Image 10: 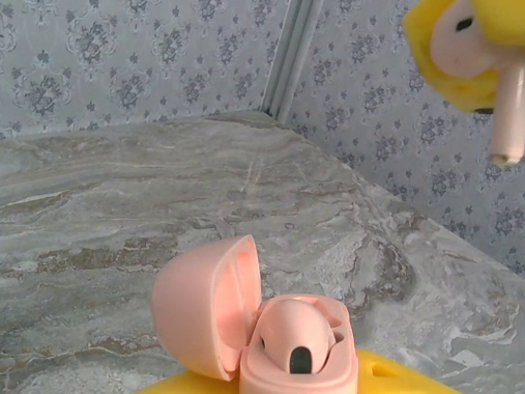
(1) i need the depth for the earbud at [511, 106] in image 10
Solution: 7.6 centimetres
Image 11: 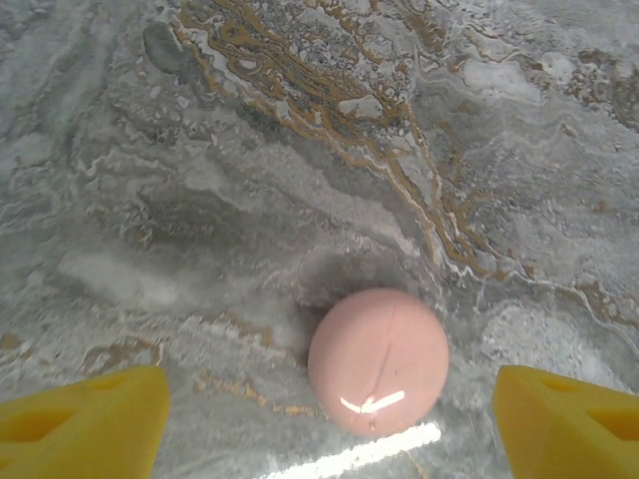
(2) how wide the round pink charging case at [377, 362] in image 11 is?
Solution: 4.7 centimetres
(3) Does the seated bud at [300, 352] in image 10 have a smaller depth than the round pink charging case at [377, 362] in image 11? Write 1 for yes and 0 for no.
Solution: 1
